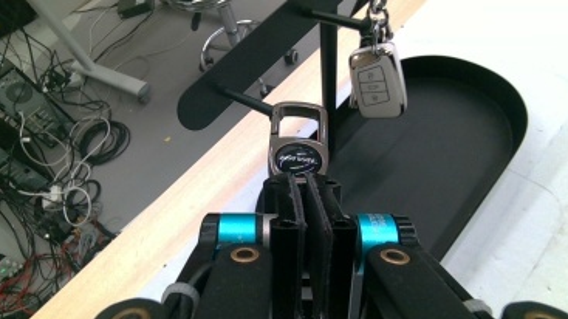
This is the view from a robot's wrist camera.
The silver metal key fob near (373,62) measures 37 mm across.
